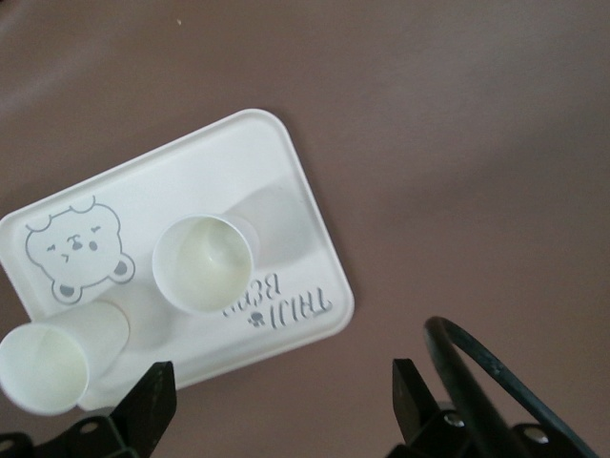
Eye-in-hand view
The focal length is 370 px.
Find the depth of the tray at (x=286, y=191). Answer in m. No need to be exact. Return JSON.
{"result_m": 0.34}

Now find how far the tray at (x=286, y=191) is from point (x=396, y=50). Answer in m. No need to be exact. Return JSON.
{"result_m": 0.16}

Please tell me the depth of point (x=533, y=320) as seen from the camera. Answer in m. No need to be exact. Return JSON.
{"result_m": 0.35}

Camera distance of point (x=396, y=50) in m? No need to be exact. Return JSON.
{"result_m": 0.32}

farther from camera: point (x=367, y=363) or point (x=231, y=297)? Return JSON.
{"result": "point (x=367, y=363)"}

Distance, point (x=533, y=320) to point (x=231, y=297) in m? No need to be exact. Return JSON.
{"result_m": 0.28}

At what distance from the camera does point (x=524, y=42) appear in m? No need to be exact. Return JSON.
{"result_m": 0.31}

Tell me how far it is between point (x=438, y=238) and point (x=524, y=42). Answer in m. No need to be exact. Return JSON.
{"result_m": 0.18}

